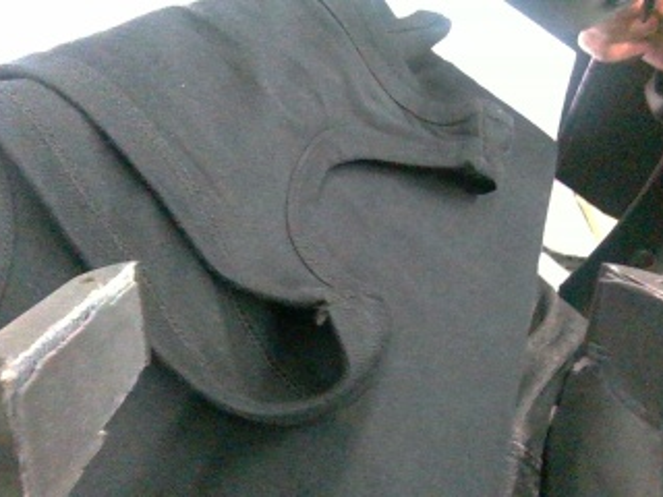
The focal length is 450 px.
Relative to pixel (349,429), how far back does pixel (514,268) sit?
Around 9.3 cm
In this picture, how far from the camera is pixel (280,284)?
Around 15.7 cm
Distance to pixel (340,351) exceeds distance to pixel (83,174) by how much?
Around 2.5 cm
